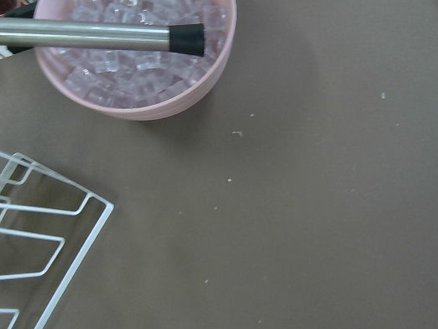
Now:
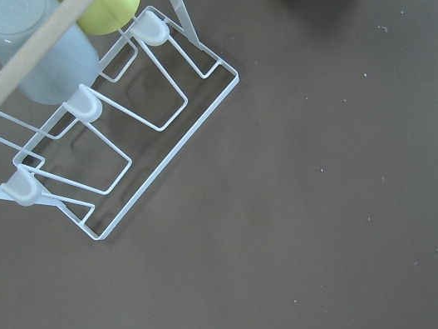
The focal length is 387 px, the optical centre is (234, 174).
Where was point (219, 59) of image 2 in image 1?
[89, 192]
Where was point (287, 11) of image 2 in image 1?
[149, 132]
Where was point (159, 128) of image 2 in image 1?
[41, 272]
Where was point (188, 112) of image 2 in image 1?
[68, 249]
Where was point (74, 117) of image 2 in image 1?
out of view
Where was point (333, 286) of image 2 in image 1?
out of view
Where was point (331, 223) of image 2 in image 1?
out of view
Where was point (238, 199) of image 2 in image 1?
[129, 328]
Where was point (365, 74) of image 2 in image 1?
[229, 179]
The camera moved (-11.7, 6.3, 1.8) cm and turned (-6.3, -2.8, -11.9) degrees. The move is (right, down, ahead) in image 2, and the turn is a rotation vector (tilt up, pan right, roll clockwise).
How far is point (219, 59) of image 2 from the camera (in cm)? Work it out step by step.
Same point in image 1: (89, 192)
Lens distortion: small
With the camera's turn undone = (89, 192) rotated by (6.3, 2.8, 11.9) degrees = (113, 122)
Parallax in x = 113 - 219 = -106 px
Pixels from centre = 113 - 234 = -121 px
Depth = (focal length · move right - pixels from centre · move ahead) / parallax = (387 · (-11.7) - (-121) · 1.8) / (-106) = (-4527.9 - (-217.8)) / (-106) = -4310.1 / (-106) = 40.7 cm
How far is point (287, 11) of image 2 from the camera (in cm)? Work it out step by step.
Same point in image 1: (149, 132)
Lens distortion: small
With the camera's turn undone = (149, 132) rotated by (6.3, 2.8, 11.9) degrees = (182, 74)
Parallax in x = 182 - 287 = -105 px
Pixels from centre = 182 - 234 = -52 px
Depth = (focal length · move right - pixels from centre · move ahead) / parallax = (387 · (-11.7) - (-52) · 1.8) / (-105) = (-4527.9 - (-93.6)) / (-105) = -4434.3 / (-105) = 42.2 cm
